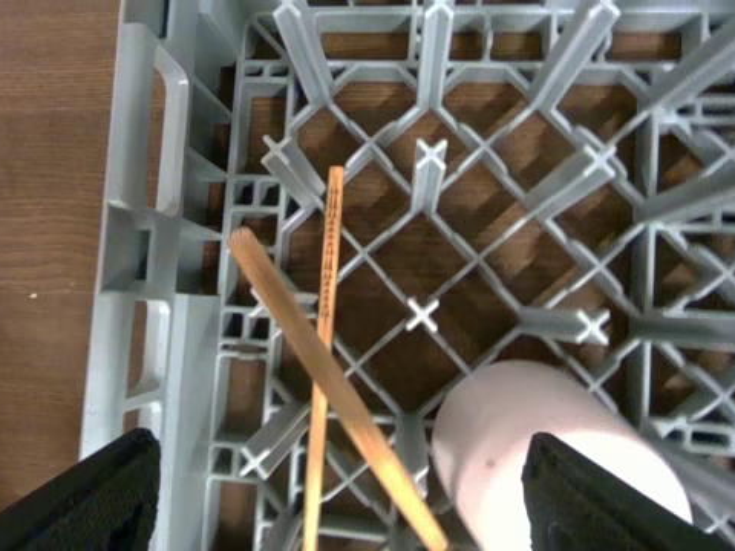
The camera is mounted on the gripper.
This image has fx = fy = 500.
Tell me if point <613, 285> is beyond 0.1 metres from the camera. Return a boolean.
true
